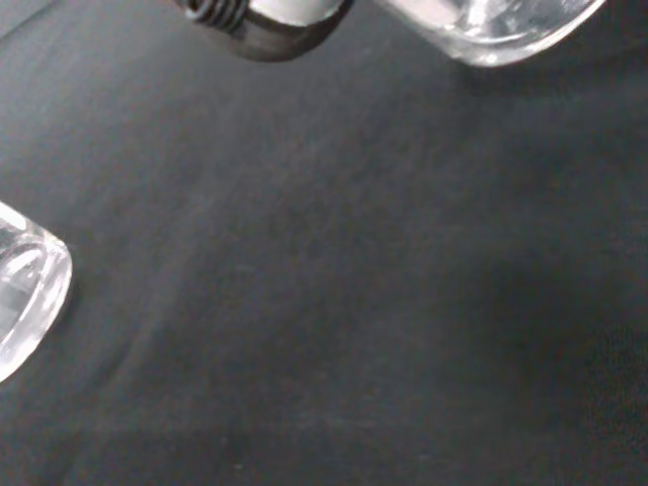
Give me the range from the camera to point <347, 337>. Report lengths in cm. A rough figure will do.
14 centimetres.
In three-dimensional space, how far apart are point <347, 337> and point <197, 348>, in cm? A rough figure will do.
5 centimetres.
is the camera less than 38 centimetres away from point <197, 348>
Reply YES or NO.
YES.
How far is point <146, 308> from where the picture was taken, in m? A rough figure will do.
0.19 metres.
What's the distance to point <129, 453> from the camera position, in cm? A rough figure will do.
16 centimetres.
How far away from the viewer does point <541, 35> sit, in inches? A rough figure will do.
6 inches.
